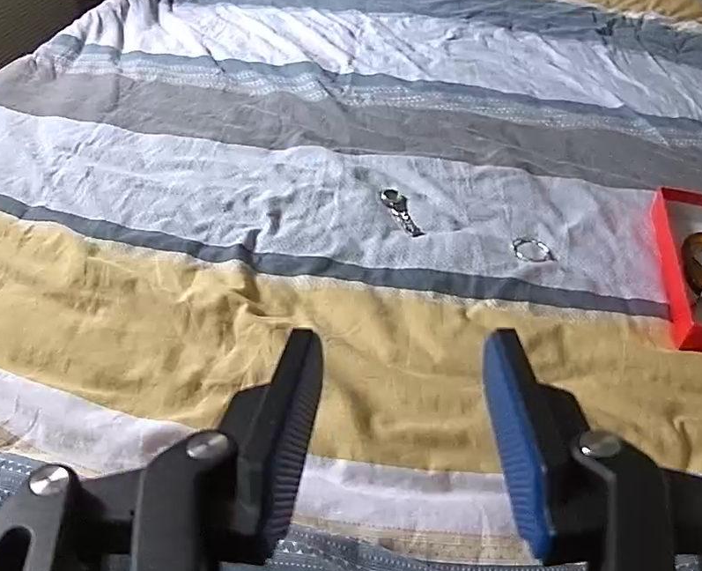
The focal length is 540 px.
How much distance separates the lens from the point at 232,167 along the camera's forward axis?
1.927 ft

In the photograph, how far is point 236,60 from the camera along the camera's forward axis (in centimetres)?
82.2

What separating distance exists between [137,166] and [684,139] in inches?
30.01

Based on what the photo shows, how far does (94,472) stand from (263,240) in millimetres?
267

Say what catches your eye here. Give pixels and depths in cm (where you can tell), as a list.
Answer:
- wristwatch (401, 210): 54.5 cm
- silver bracelet (531, 249)
- red tray (668, 278): 46.4 cm

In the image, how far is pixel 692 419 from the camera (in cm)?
36.1

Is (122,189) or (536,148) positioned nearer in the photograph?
(122,189)

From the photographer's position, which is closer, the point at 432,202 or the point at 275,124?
the point at 432,202

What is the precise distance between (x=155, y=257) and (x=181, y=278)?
0.135 ft

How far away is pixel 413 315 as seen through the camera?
0.444 metres

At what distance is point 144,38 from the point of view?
89.3cm

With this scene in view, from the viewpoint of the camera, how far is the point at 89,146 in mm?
604

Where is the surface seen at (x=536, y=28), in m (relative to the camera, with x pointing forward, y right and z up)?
(1.028, 0.400, 0.551)

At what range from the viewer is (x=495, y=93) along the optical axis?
29.99 inches

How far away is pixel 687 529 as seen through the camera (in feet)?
0.217

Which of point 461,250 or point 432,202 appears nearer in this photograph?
point 461,250

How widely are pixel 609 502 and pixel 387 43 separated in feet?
3.127

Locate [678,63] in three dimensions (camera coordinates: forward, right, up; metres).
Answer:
(0.959, 0.721, 0.470)
